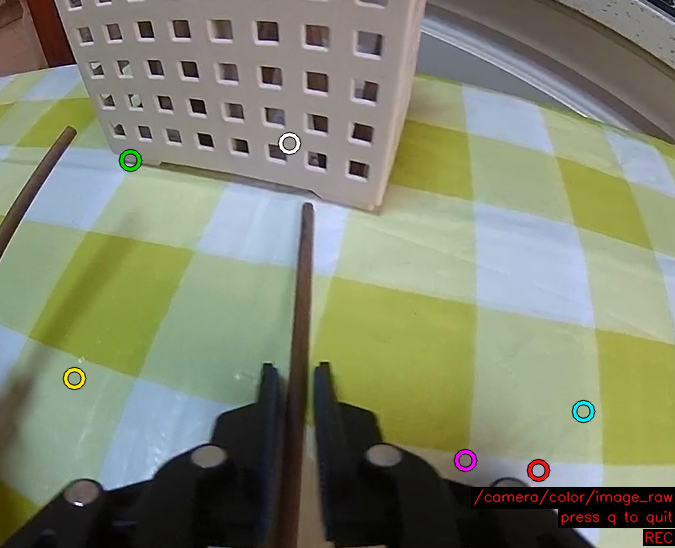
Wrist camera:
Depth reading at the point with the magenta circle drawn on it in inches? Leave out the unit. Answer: 4.6
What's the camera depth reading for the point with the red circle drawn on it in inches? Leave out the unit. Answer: 4.5
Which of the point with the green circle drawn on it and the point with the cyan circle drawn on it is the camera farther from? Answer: point with the green circle drawn on it
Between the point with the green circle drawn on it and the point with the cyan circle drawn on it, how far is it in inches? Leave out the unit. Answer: 9.2
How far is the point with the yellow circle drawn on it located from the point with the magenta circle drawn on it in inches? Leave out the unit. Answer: 5.4
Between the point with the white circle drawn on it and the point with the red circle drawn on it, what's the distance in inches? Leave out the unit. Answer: 5.9
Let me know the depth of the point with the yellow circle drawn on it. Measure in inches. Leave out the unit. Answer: 4.9
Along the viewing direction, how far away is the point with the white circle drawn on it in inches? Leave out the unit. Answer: 6.0
